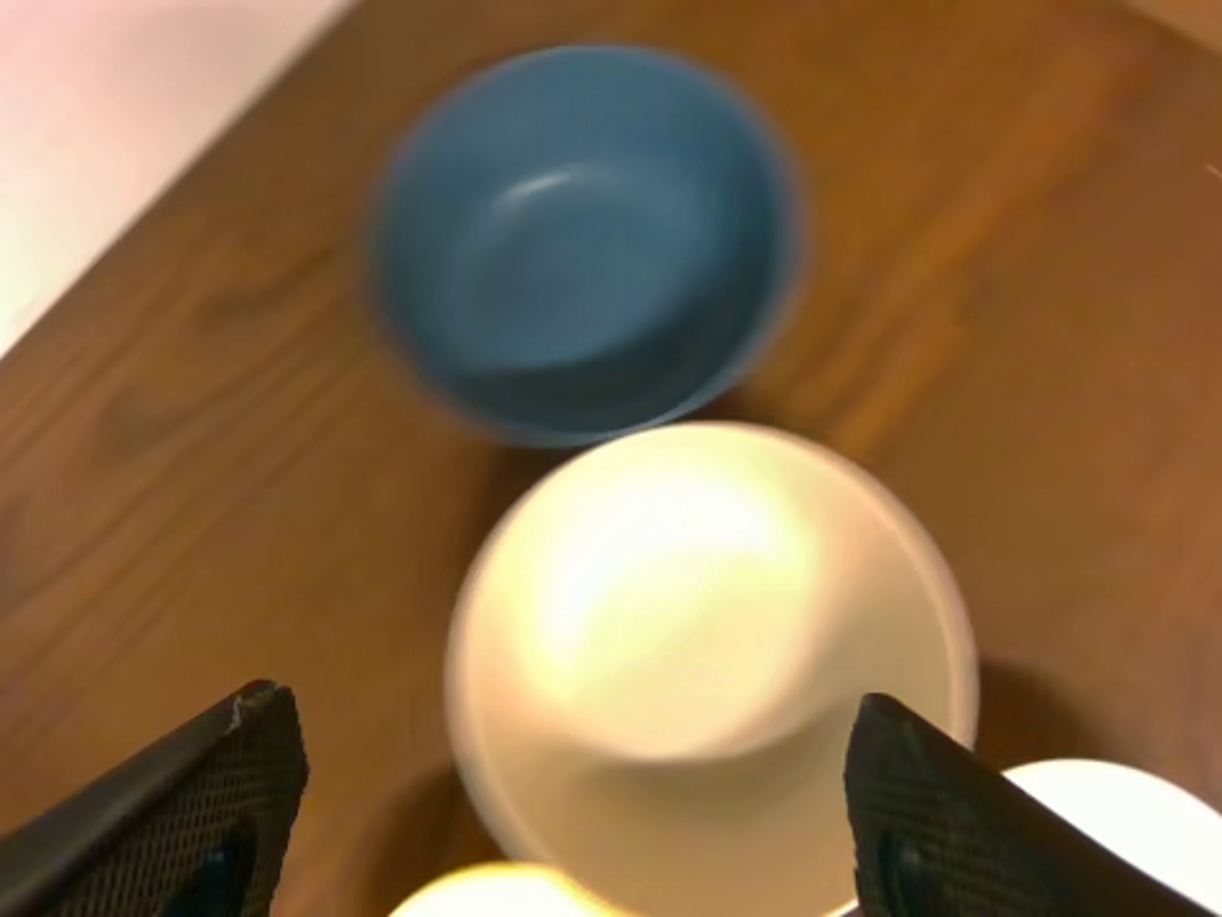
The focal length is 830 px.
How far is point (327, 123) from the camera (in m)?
0.425
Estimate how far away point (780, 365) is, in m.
0.364
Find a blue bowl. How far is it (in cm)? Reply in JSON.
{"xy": [589, 245], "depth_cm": 38.9}
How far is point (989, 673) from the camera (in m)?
0.323
